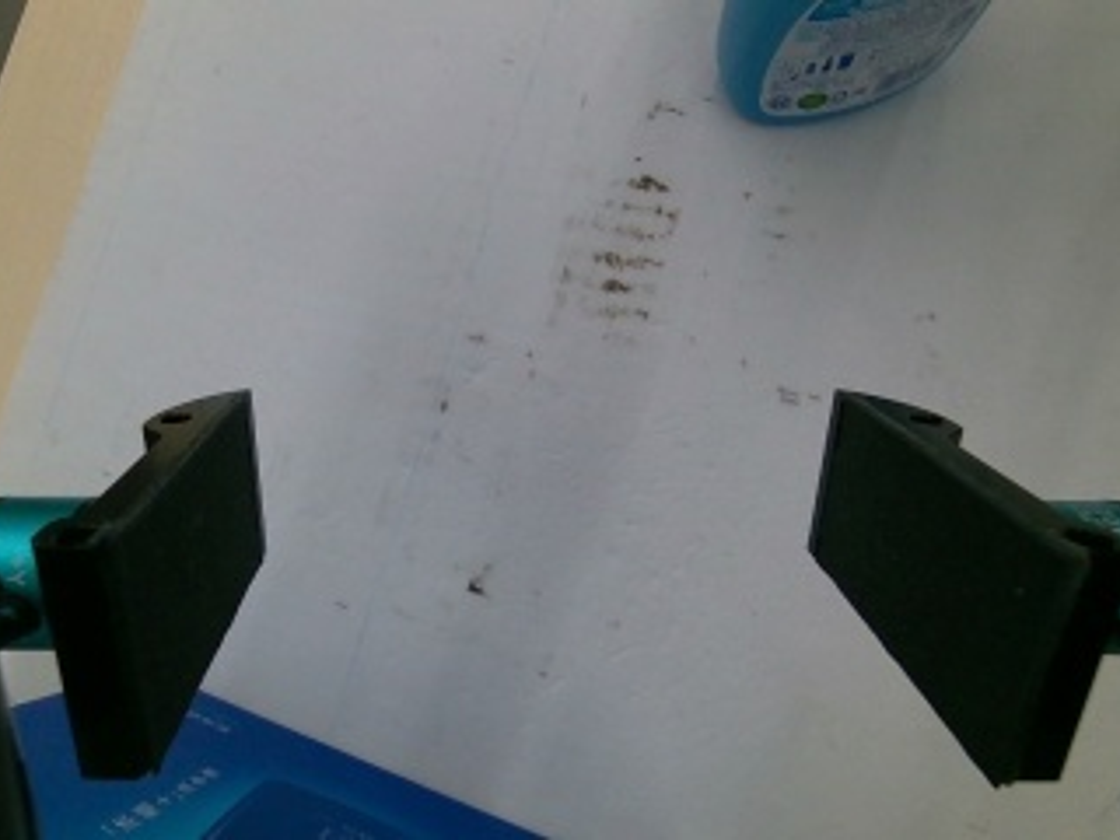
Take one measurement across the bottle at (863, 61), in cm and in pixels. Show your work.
True size ≈ 8.2 cm
Edge pixels: (719, 61), (943, 61)
Size in the image = 943 - 719 = 224 px
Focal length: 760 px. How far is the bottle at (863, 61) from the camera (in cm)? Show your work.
Depth = focal length × true size / size in the image = 760 × 8.2 / 224 = 27.8 cm
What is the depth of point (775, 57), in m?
0.26
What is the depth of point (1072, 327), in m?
0.28
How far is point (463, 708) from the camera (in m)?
0.30
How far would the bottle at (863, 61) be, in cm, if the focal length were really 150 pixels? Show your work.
Depth = focal length × true size / size in the image = 150 × 8.2 / 224 = 5.5 cm
